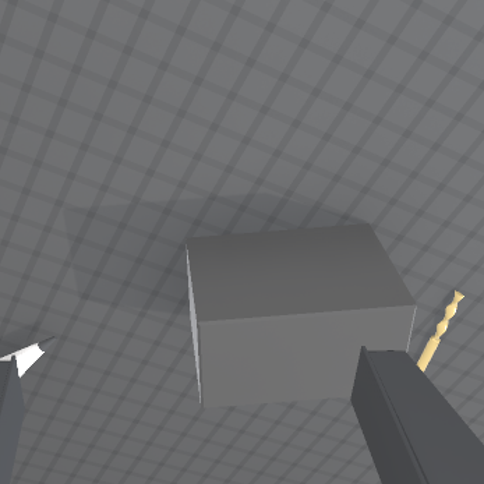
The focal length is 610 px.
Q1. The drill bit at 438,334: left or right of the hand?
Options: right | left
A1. right

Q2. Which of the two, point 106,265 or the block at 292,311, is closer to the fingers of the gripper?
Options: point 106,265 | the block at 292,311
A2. the block at 292,311

